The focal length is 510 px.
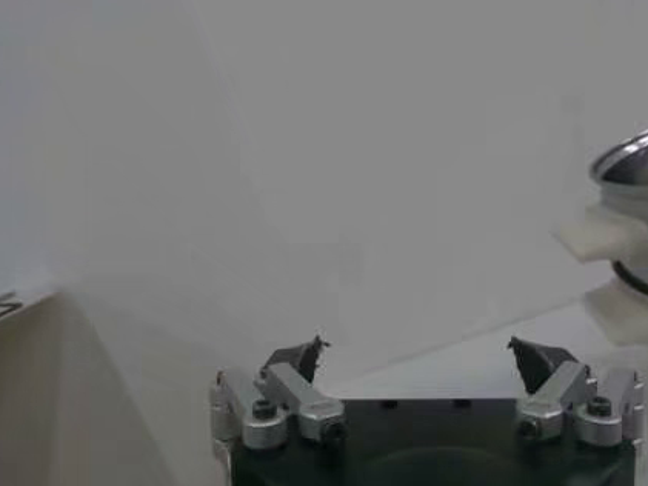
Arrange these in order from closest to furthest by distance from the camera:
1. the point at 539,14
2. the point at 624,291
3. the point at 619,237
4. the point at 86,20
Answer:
the point at 619,237 → the point at 624,291 → the point at 539,14 → the point at 86,20

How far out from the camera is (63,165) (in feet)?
2.174

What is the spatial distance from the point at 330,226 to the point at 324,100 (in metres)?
0.157

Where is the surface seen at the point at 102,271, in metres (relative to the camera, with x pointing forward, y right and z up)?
(0.692, -0.281, -0.036)

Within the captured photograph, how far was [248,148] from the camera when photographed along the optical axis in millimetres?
639

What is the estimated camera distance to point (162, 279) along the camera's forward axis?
0.688 metres

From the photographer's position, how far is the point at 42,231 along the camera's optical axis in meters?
0.686

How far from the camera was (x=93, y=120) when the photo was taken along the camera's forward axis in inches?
25.46

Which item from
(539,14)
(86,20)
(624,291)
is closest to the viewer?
(624,291)

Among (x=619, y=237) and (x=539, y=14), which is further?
(x=539, y=14)

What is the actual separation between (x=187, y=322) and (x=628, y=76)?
64.7cm

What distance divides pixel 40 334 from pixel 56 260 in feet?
0.350

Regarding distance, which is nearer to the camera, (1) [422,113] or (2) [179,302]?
(1) [422,113]

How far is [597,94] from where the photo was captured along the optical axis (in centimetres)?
58.5

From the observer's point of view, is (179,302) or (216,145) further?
(179,302)

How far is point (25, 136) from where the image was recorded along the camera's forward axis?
65.8cm

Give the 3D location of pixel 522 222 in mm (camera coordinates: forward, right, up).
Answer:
(632, 259, 27)

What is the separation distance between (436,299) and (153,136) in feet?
1.350

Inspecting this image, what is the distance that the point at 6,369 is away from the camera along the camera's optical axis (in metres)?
0.737

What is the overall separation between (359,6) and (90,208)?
415mm

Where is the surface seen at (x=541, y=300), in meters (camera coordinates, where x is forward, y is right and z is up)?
(0.653, 0.293, -0.078)

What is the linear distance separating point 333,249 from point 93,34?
38.0 cm

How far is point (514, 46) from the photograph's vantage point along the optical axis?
58.2 cm
